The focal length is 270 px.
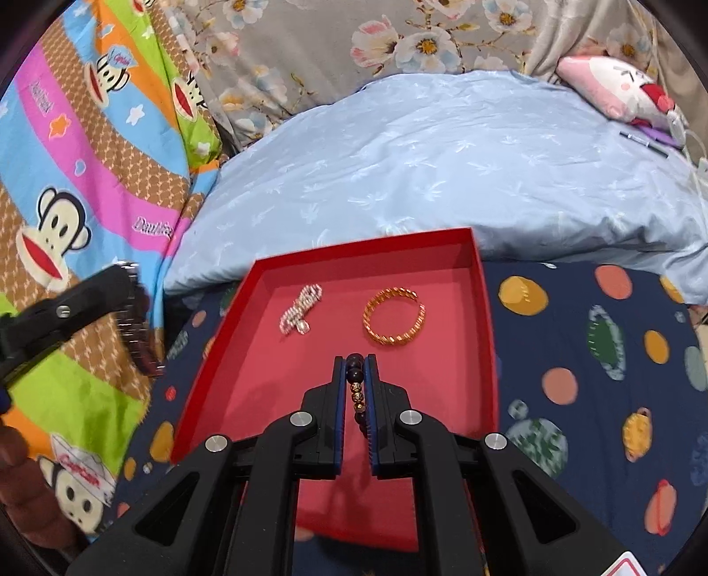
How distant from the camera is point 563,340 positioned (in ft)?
0.576

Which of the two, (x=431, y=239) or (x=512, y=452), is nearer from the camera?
(x=512, y=452)

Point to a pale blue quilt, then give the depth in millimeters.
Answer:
(443, 169), 330 millimeters

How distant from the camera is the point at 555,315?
0.192 meters

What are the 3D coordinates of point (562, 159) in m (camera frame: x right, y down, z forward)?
(0.301, -0.201, 0.275)

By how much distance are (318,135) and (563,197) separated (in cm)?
61.5

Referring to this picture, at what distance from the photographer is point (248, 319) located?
0.289 metres

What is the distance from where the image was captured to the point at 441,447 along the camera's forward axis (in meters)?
0.065

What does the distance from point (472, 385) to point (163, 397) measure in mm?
364

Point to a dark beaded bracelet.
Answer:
[356,381]

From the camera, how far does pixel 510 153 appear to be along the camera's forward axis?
0.318 metres

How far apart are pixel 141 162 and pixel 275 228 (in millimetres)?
518

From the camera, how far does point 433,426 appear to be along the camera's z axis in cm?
7.5

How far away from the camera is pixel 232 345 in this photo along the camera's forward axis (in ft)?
0.858

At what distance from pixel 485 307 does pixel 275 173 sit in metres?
0.513

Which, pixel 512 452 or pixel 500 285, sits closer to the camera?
pixel 512 452

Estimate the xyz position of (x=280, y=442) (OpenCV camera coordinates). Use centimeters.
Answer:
(-2.1, 4.0, 6.7)

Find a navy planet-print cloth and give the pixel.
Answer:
[598, 355]

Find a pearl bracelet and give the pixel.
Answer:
(300,310)

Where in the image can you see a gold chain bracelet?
[394,321]

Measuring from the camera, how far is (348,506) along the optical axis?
0.504 ft

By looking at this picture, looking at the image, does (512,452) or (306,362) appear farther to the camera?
(306,362)
